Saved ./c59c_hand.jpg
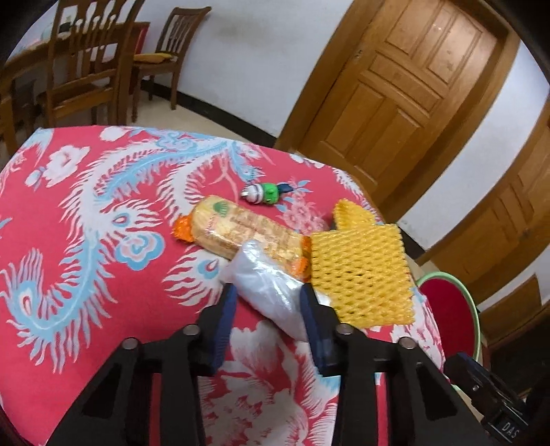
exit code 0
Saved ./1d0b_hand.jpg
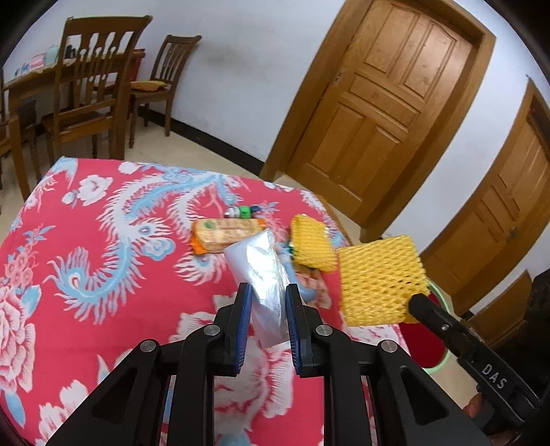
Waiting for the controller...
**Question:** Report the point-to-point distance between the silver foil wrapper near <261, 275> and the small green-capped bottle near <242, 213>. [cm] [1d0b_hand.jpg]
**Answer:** About 17.5 cm

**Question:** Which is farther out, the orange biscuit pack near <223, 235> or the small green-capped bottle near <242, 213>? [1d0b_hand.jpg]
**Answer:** The small green-capped bottle

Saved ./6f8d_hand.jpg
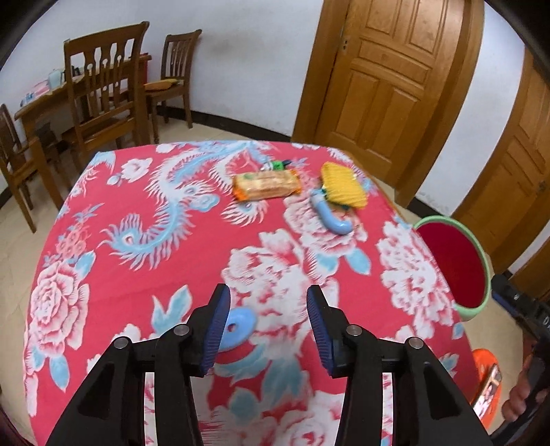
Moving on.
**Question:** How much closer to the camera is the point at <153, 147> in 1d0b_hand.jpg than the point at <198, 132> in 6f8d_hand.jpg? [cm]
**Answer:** 22.3 cm

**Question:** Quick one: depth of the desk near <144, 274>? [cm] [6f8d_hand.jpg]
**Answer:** About 18.5 cm

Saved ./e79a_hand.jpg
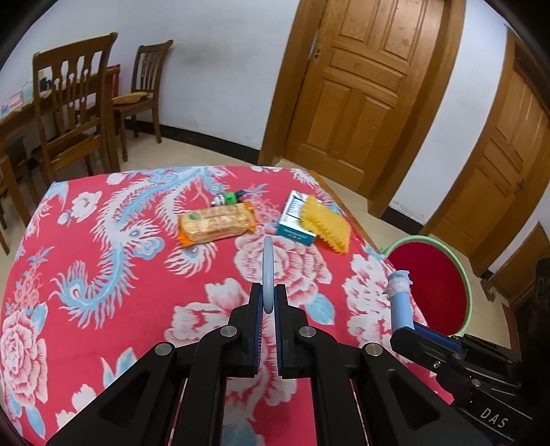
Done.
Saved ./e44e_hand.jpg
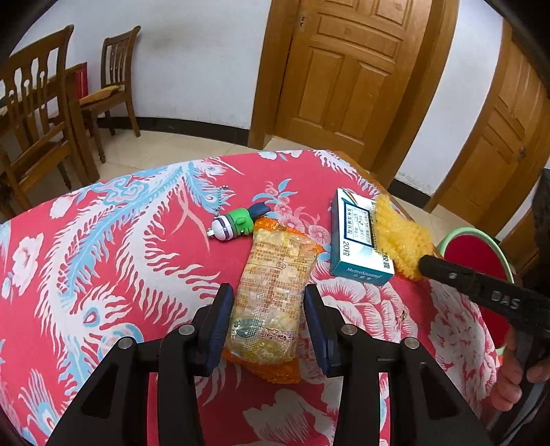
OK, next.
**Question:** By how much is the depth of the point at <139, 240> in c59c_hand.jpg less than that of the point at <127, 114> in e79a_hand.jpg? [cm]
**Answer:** 91.5 cm

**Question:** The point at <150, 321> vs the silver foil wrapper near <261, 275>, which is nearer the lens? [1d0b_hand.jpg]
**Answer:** The silver foil wrapper near <261, 275>

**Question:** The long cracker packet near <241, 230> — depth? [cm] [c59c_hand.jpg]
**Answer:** About 15.2 cm

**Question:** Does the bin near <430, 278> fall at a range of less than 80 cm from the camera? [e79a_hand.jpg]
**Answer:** Yes

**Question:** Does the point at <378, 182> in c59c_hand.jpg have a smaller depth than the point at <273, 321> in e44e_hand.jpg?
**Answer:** No

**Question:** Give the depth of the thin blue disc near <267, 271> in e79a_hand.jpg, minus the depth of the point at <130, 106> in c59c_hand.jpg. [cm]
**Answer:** -99.9 cm

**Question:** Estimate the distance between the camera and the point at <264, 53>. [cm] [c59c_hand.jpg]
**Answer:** About 98.5 cm

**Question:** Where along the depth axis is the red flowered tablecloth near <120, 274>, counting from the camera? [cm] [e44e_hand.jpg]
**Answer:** About 12.6 cm

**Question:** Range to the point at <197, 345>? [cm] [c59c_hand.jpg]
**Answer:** About 7.2 cm

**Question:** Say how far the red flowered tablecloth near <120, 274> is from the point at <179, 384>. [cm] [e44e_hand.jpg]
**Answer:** About 11.3 cm

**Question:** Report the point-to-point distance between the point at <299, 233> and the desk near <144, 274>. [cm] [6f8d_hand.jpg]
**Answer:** About 18.1 cm

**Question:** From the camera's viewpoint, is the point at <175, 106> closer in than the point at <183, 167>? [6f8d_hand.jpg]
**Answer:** No

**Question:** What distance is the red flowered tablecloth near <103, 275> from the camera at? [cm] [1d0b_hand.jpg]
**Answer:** About 16.5 cm

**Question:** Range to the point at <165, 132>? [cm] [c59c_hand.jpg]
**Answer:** About 22.6 cm

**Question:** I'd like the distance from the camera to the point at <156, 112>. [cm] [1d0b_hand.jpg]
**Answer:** About 152.5 cm

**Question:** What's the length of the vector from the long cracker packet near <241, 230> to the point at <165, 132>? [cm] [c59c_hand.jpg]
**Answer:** About 18.7 cm

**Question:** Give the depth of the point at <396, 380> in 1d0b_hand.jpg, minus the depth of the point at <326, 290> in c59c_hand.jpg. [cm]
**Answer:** -9.1 cm

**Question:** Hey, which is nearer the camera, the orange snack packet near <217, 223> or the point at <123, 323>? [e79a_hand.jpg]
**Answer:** The point at <123, 323>

